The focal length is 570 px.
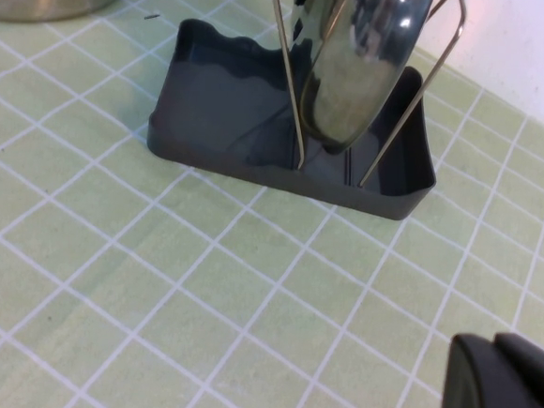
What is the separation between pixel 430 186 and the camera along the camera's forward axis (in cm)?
39.7

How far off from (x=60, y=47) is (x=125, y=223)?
166mm

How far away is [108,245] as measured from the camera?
338 millimetres

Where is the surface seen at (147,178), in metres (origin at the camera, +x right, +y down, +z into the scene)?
(-0.082, -0.017, 0.377)

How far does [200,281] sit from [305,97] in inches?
4.96

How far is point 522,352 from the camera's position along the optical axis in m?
0.10

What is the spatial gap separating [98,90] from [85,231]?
0.406 ft

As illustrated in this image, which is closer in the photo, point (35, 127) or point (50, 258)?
point (50, 258)

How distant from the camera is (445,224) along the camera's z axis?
42.8 centimetres

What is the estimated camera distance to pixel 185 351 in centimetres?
31.1

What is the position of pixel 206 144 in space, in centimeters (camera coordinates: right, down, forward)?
(-4.7, -4.3, 41.3)

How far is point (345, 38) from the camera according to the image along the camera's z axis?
288mm

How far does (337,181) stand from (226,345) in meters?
0.16

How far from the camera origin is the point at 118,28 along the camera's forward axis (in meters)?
0.46

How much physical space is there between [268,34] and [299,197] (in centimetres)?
18.8

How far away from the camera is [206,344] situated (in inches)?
12.45

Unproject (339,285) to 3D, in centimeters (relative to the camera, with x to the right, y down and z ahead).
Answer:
(4.3, 5.3, 36.6)

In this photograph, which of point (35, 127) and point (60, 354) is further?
point (35, 127)

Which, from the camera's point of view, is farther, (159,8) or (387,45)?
(159,8)

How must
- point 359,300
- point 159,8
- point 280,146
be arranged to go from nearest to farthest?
point 359,300 < point 280,146 < point 159,8

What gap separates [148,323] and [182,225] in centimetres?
7.1

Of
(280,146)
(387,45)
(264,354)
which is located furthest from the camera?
(280,146)

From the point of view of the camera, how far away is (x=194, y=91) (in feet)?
1.45
